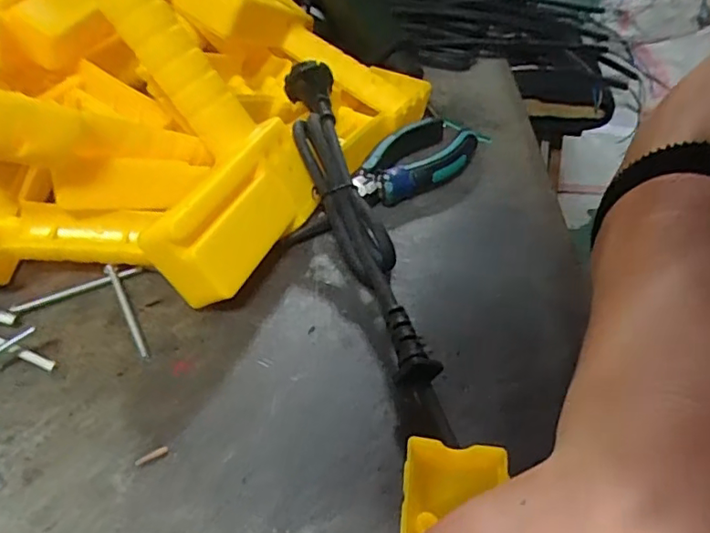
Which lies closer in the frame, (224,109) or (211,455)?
(211,455)

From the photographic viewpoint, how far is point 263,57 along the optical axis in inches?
15.93

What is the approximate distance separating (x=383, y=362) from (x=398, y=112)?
0.653 feet

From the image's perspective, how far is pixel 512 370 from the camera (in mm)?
266

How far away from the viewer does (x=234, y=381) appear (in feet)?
0.836

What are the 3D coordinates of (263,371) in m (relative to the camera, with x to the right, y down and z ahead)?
(-0.041, 0.047, 0.259)

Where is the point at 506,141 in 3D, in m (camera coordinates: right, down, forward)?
(0.110, -0.090, 0.416)

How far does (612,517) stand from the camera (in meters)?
0.128

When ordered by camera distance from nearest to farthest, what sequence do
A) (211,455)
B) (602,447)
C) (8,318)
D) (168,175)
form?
1. (602,447)
2. (211,455)
3. (8,318)
4. (168,175)

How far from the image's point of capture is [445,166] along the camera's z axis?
0.365m

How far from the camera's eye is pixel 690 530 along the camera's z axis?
4.89 inches

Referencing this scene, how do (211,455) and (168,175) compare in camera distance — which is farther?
(168,175)

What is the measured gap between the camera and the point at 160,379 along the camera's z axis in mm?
253

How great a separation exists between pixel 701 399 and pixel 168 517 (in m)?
0.178

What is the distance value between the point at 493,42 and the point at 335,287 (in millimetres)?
337

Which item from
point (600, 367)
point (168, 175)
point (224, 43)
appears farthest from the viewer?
point (224, 43)

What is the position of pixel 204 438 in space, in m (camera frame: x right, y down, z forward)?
(-0.061, 0.070, 0.232)

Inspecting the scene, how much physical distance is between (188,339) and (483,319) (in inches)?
5.69

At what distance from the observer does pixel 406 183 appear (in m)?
0.352

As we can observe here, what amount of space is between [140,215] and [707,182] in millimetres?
258

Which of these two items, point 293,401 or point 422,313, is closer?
point 293,401

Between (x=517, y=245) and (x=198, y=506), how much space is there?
0.221m

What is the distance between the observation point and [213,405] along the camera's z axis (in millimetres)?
245
